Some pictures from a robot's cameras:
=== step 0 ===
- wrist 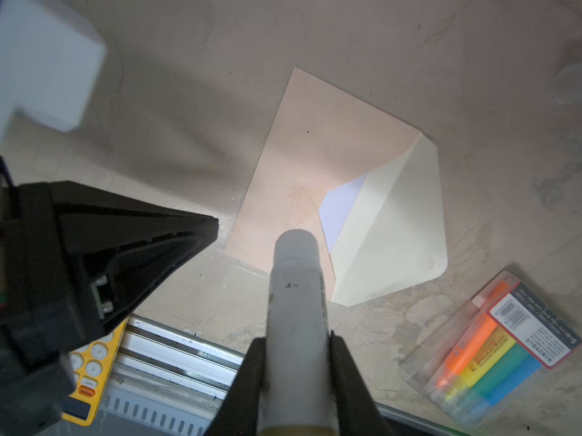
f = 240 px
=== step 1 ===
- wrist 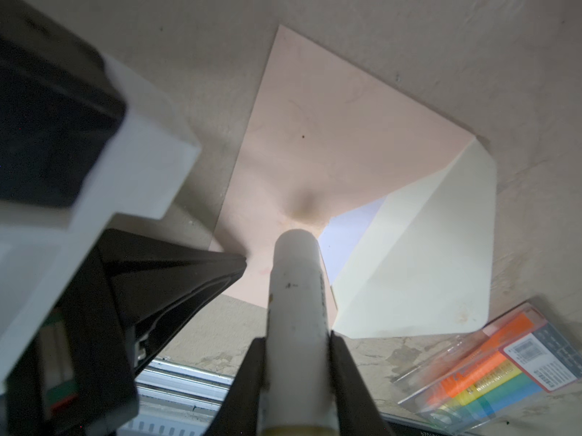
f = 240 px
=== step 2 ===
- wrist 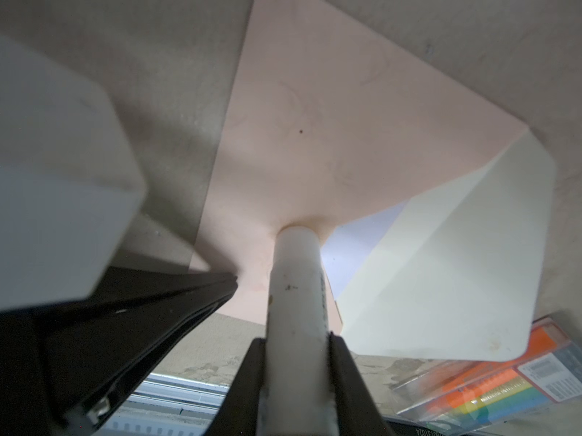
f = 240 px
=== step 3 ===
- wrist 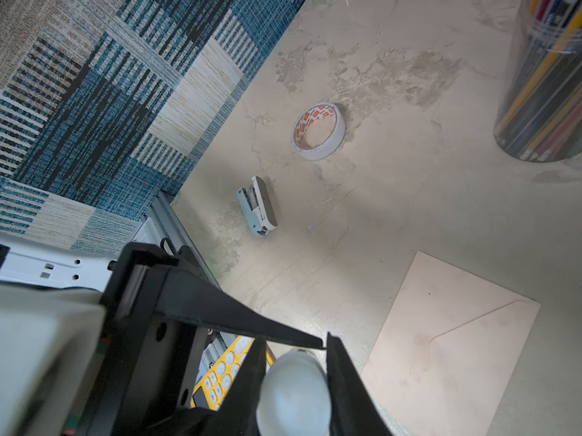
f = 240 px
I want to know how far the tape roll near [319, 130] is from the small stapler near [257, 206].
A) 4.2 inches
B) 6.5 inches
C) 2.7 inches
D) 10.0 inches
B) 6.5 inches
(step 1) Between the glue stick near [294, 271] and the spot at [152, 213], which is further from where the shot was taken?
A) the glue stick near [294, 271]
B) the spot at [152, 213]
A) the glue stick near [294, 271]
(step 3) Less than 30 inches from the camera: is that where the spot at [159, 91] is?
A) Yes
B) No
A) Yes
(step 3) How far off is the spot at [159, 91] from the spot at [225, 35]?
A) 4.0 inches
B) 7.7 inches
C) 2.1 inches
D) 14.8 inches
B) 7.7 inches
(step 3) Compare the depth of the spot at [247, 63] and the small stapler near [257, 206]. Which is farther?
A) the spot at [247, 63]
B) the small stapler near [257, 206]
A) the spot at [247, 63]
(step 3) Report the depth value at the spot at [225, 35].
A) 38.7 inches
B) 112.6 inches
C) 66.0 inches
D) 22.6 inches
D) 22.6 inches
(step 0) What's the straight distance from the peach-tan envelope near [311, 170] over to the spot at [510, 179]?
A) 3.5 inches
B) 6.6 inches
B) 6.6 inches
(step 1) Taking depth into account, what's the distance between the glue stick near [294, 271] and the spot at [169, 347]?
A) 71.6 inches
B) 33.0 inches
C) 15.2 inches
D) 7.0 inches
D) 7.0 inches
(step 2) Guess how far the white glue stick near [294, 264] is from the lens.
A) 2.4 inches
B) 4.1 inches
B) 4.1 inches
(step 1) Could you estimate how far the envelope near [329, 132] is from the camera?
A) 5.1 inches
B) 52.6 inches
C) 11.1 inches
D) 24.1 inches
A) 5.1 inches
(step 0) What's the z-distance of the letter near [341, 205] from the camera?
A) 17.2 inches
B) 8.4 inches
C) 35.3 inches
B) 8.4 inches
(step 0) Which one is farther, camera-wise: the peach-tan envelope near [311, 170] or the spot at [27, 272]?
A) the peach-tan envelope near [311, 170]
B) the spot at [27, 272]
A) the peach-tan envelope near [311, 170]
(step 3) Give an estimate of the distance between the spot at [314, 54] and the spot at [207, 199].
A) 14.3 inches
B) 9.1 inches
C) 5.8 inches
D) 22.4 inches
A) 14.3 inches
